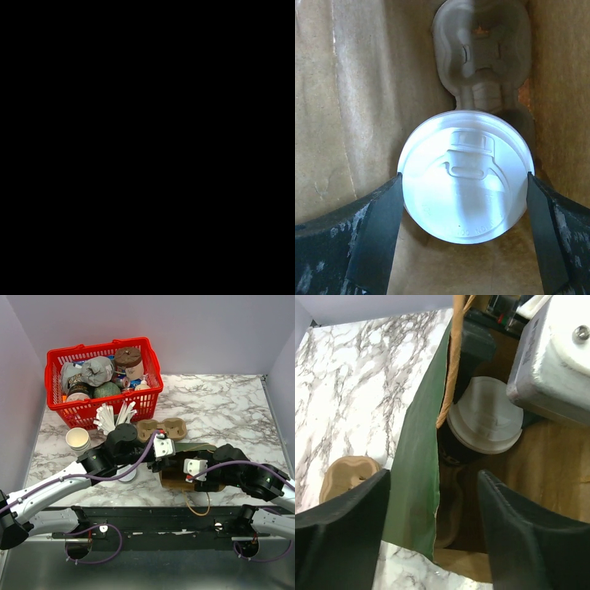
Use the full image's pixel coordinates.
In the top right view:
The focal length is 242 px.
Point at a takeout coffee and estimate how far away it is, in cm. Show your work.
Position in the image: (466, 178)
Opposite edges: (449, 241), (478, 111)
Apparent span = sqrt((478 - 449)^2 + (241 - 111)^2) = 133 px
Actual span: about 8.3 cm
Depth = focal length * actual span / apparent span = 242 * 8.3 / 133 = 15.1 cm
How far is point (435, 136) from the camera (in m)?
0.137
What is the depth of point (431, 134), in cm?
13.8
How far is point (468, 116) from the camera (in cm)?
13.8
